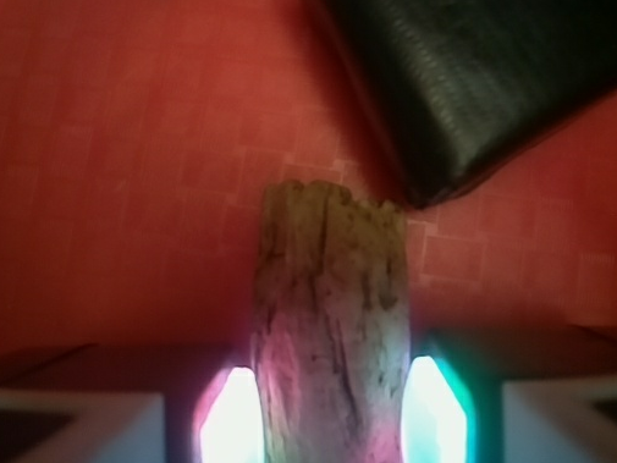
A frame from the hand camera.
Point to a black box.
(x=495, y=39)
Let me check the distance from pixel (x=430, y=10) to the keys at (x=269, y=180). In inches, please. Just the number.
not in view
